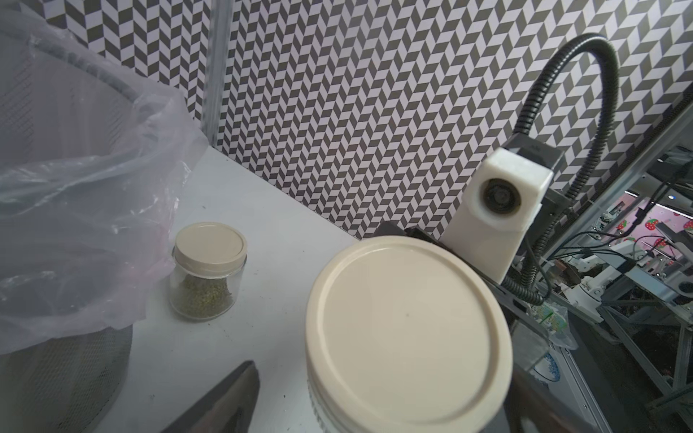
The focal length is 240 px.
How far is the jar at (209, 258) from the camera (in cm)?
30.9
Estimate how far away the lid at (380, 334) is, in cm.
8.0
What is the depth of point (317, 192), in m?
0.736
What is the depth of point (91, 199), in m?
0.115
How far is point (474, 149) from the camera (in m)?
0.583
